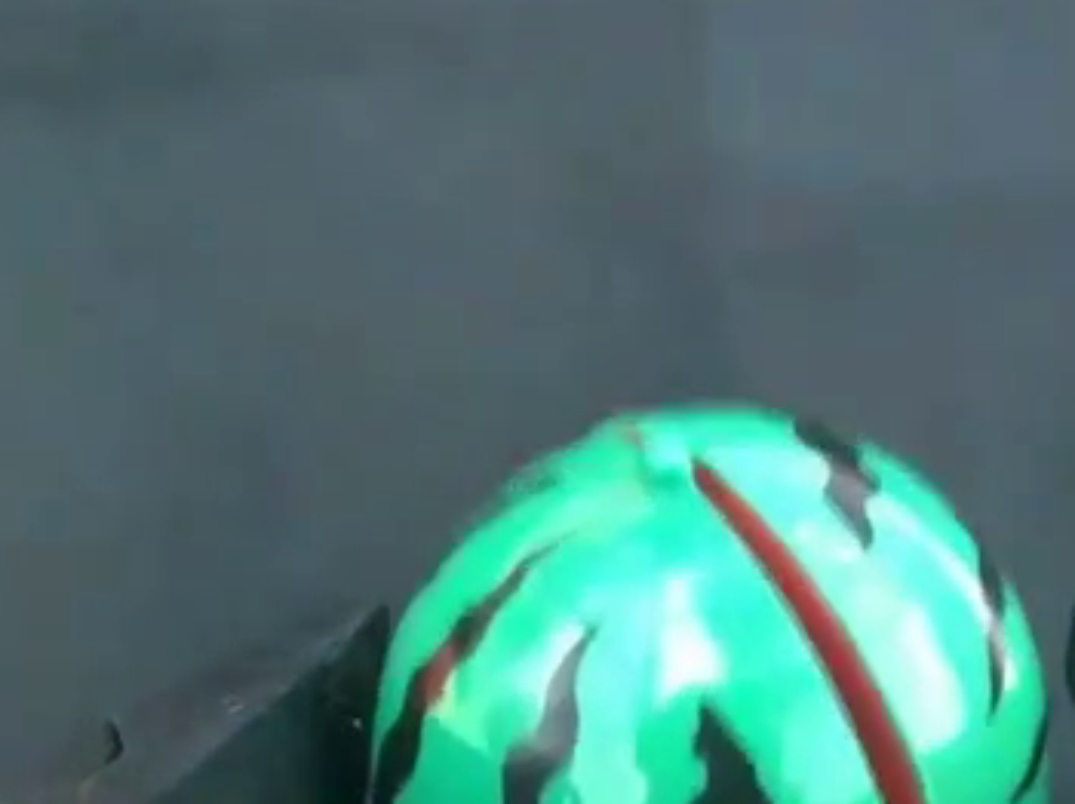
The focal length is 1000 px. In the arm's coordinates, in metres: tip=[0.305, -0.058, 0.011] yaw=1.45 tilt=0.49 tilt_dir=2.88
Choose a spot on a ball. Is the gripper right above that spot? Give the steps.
Ball: pixel (707, 719)
Going straight down, the gripper lands at: (752, 634)
Error right in the picture ≈ -0.010 m
Error up in the picture ≈ -0.004 m
Picture right, in the arm's axes = (cos(yaw), sin(yaw)) = (cos(1.45), sin(1.45)) = (0.121, 0.993)
Picture up, in the arm's axes = (-sin(yaw), cos(yaw)) = (-0.993, 0.121)
Move = error right × picture right + error up × picture up = -0.010 × (0.121, 0.993) + (-0.004) × (-0.993, 0.121) = (0.003, -0.010) m
Target = tip + move = (0.305, -0.058) + (0.003, -0.010) = (0.308, -0.068) m
Distance to move = √(0.003² + (-0.010)²) = 0.010 m
Lined up (within 0.02 m)? 0.010 < 0.02, so yes
